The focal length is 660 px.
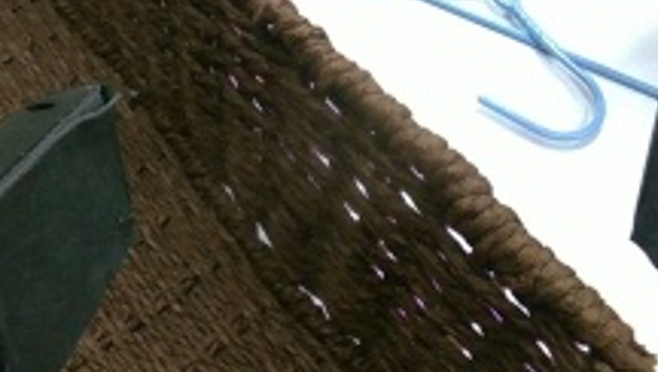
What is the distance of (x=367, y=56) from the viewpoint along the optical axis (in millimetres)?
310

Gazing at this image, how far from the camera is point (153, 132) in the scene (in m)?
0.264

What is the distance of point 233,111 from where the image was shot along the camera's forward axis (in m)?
0.199

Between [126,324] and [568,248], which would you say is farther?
[568,248]

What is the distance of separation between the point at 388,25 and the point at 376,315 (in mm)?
176

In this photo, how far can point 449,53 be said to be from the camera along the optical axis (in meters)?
0.318

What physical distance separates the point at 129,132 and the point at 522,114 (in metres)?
0.174

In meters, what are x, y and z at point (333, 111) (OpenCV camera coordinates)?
(0.001, -0.017, 0.151)

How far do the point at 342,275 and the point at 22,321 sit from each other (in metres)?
0.129

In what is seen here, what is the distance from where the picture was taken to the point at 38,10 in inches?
11.44

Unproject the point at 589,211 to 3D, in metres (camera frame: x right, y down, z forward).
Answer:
(0.111, 0.011, 0.279)

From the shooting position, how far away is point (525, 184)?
0.927 ft

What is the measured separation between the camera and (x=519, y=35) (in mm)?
329

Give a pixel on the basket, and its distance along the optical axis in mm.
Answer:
(552, 336), 126 mm

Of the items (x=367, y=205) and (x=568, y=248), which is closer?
(x=367, y=205)

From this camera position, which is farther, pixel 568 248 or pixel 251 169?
pixel 568 248

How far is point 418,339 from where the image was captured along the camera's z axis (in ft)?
0.574

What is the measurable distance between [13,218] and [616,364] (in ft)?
0.321
